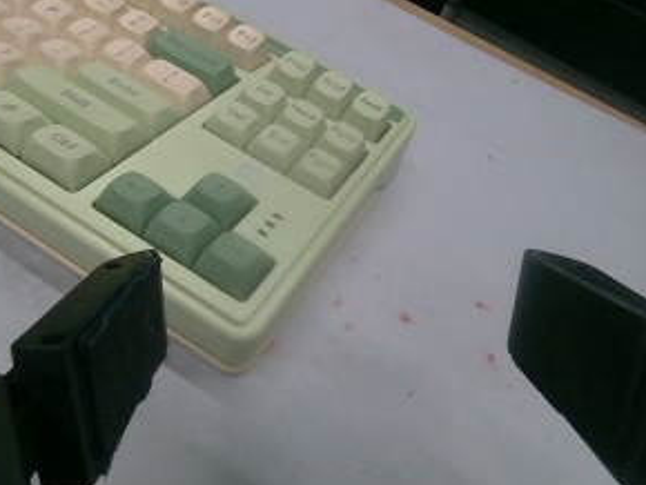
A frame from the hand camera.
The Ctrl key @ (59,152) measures 2 centimeters across.
